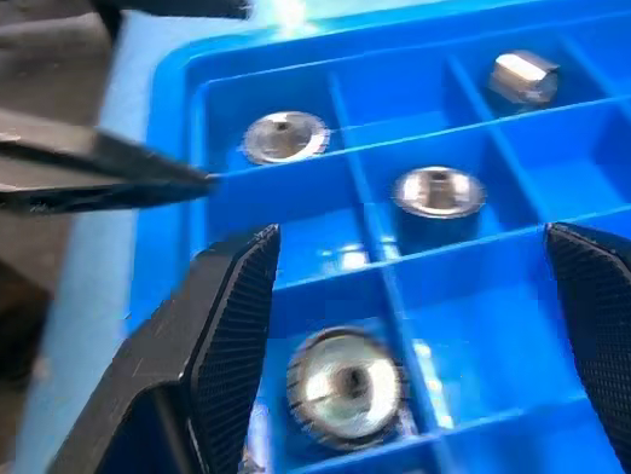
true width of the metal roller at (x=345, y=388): 35 millimeters
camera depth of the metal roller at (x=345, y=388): 142 millimeters
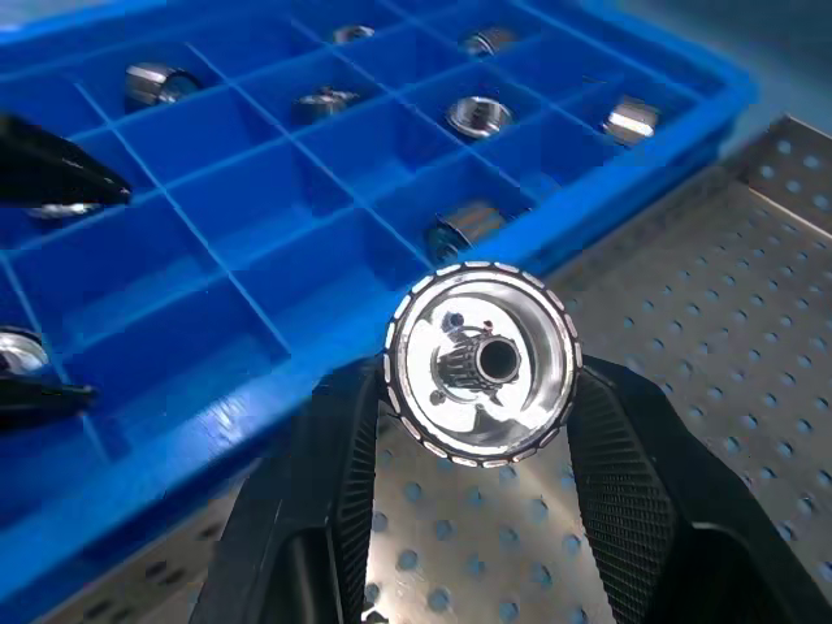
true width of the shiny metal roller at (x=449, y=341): 35 millimeters
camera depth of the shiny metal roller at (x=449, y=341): 98 millimeters
